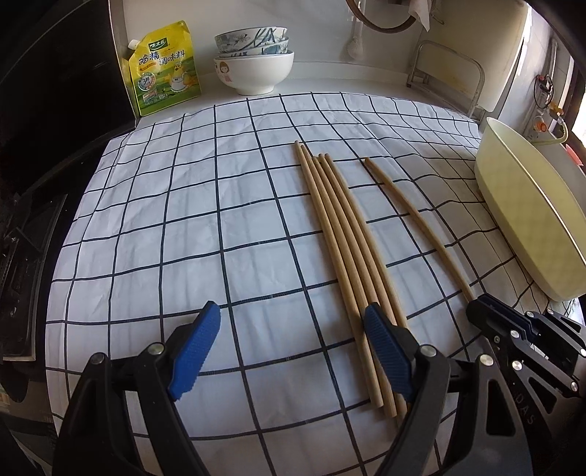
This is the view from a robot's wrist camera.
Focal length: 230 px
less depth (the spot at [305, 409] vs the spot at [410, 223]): the spot at [305, 409]
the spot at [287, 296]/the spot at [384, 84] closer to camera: the spot at [287, 296]
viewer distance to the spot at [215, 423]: 9 cm
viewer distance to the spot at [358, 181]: 19 cm
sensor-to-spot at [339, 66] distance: 38 cm
